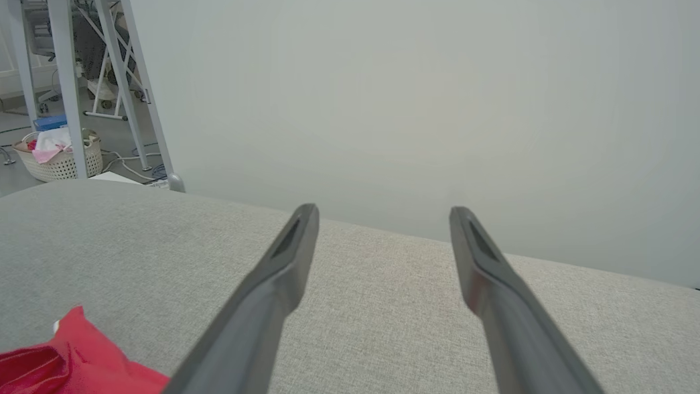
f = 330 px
Input: Is point column 101, row 165 less than 700 millimetres from the camera? Write 1 for yes and 0 for no.
Output: 0
Input: Is point column 92, row 346 less than 400 millimetres from the camera? Write 1 for yes and 0 for no.
Output: 1
Input: Is point column 73, row 299 less than 750 millimetres from the camera? Write 1 for yes and 0 for no.
Output: 1
Input: Is point column 441, row 143 less than 350 millimetres from the camera? Write 1 for yes and 0 for no.
Output: 0
Input: Is point column 627, row 135 less than 1000 millimetres from the camera? Write 1 for yes and 0 for no.
Output: 1
Input: Is point column 333, row 284 less than 800 millimetres from the camera? Write 1 for yes and 0 for no.
Output: 1
Input: Tell me the distance from the viewpoint to point column 518, row 373. Roughly is fine. Tell me briefly.
Output: Depth: 60 millimetres.
Input: Distance between point column 92, row 346 and point column 518, row 373 please
Roughly is fine. Tell me briefly.
Output: approx 294 millimetres
